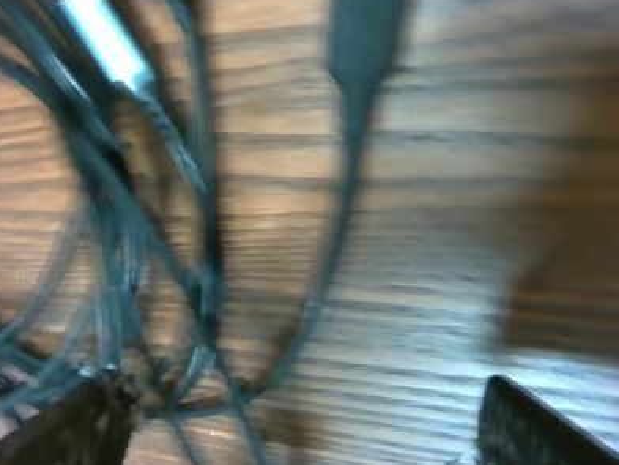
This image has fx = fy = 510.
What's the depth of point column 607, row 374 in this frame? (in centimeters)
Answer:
Around 10.1 centimeters.
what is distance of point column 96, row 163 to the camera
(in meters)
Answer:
It's 0.134 meters away.
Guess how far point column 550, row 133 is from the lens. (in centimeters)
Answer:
Close to 9.1 centimeters.
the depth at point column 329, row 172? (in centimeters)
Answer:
It's about 11.1 centimeters away.
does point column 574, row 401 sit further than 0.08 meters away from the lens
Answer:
Yes
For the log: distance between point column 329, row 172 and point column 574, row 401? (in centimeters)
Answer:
It's about 6.9 centimeters.
